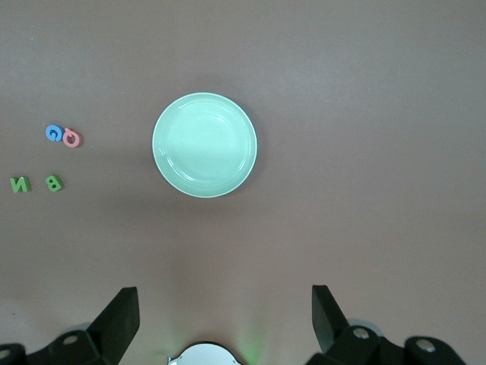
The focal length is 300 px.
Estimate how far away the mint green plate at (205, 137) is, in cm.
56.8
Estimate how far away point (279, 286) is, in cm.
64.5
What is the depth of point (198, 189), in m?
0.585
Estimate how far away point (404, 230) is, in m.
0.609
